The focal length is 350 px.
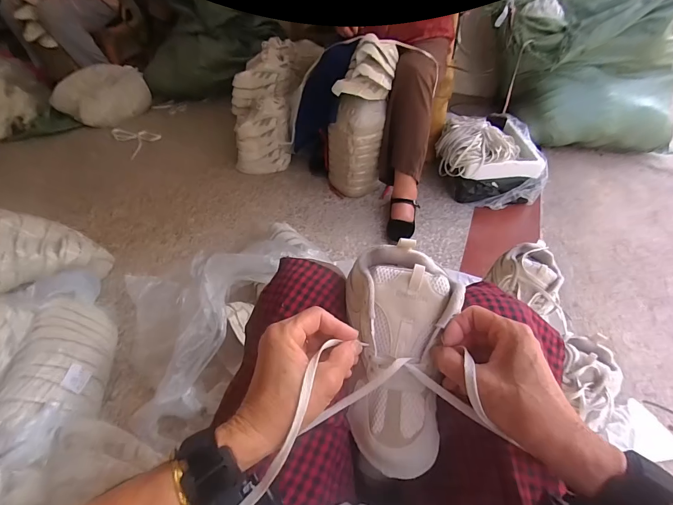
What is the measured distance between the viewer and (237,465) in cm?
24.9

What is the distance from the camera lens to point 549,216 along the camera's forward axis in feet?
3.730

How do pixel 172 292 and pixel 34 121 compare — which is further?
pixel 34 121

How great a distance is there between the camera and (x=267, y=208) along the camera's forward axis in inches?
47.52

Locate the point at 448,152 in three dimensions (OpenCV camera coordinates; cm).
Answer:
(38.0, -34.0, 117.2)

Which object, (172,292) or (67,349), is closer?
(67,349)

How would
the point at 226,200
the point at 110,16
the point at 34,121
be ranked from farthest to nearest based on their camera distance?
the point at 110,16 → the point at 34,121 → the point at 226,200

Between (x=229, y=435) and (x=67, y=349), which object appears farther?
(x=67, y=349)

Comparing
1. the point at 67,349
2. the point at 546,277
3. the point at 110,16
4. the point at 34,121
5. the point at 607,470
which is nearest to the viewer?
the point at 607,470

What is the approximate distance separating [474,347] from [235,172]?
1.224m

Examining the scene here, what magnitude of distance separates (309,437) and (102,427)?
1.647ft

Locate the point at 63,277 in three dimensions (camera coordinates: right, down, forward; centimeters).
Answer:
(-65.6, 6.0, 83.2)

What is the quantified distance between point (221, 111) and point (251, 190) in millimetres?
734

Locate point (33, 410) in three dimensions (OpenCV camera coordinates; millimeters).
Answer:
(-519, 272, 593)

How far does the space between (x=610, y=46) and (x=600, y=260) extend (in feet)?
2.570

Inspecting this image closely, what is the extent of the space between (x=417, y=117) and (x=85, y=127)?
1530mm

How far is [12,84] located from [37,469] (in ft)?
5.673

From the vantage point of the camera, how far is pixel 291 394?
268 millimetres

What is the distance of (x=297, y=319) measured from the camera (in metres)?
0.304

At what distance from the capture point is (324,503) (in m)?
0.298

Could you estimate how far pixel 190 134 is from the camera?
1.596 meters

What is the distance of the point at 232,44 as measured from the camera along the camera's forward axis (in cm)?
170.1

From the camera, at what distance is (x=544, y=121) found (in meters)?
1.351
